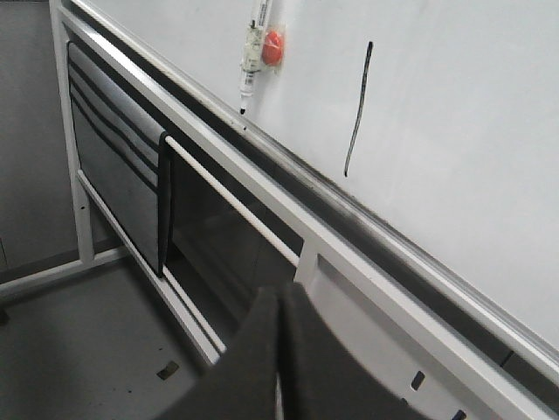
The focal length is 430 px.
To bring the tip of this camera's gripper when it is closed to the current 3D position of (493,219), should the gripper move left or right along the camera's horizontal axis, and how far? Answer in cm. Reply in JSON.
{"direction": "right", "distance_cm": 12.9}

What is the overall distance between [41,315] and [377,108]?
1.22 m

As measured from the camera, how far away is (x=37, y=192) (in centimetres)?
105.1

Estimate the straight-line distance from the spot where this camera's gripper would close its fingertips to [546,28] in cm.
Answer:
20.5

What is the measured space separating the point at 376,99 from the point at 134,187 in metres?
0.55

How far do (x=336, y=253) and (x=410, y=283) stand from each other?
2.82 inches

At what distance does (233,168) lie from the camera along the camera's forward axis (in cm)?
47.9

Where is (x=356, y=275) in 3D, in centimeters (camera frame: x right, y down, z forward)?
(6.3, 6.4, 36.8)

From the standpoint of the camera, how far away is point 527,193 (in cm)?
24.7

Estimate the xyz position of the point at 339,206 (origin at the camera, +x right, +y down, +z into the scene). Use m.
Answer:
(0.048, 0.005, 0.363)

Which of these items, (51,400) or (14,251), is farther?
(14,251)

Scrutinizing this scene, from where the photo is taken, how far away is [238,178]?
0.48m

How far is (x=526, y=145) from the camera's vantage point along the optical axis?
0.24 metres

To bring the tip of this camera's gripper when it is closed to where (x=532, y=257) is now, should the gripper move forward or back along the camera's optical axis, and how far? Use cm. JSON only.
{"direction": "forward", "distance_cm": 13.7}

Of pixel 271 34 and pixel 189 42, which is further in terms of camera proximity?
pixel 189 42

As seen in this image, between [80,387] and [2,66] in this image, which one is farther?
[80,387]

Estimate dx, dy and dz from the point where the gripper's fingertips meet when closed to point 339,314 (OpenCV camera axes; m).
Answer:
(0.054, 0.078, 0.299)

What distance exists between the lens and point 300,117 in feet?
1.24

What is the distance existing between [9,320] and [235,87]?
1098 millimetres

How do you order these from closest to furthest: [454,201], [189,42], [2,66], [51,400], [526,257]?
1. [526,257]
2. [454,201]
3. [189,42]
4. [2,66]
5. [51,400]

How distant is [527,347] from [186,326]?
1.865 feet

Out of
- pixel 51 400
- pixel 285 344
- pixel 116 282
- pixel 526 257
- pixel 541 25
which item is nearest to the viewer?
pixel 285 344

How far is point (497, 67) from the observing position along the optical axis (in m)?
0.24

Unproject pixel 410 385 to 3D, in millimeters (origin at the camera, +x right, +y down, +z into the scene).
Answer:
(109, 157, 369)

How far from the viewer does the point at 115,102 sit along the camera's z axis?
708 millimetres

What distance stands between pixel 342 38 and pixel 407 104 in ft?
0.24

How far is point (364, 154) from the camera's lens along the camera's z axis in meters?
0.33
